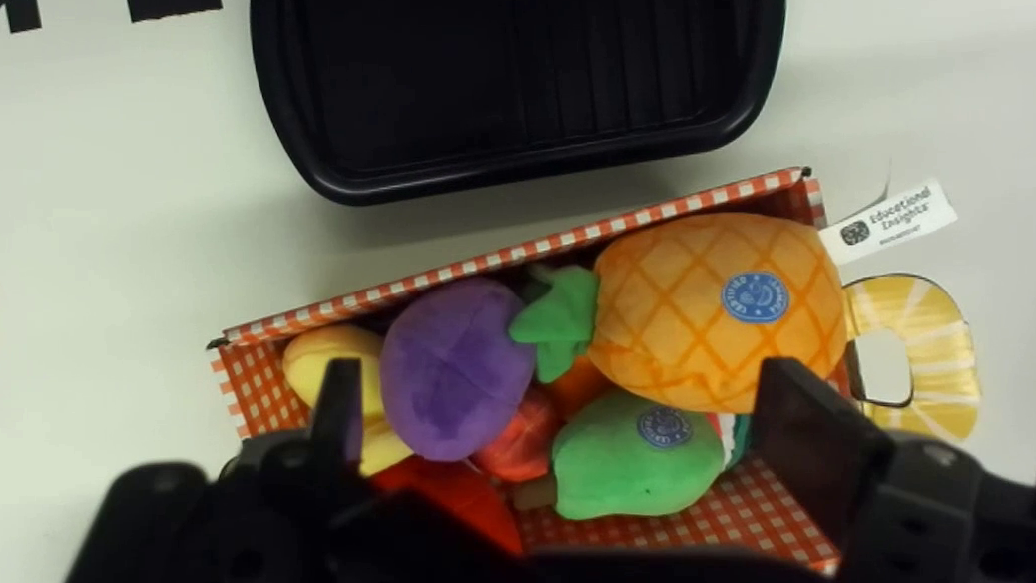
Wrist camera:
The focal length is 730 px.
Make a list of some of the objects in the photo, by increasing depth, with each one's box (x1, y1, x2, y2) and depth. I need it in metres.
1. orange plush pineapple: [510, 213, 847, 414]; 0.278 m
2. purple plush eggplant: [380, 279, 535, 461]; 0.299 m
3. green plush pear: [552, 391, 725, 520]; 0.319 m
4. red plush toy: [471, 388, 562, 483]; 0.345 m
5. red checkered basket: [211, 168, 837, 569]; 0.364 m

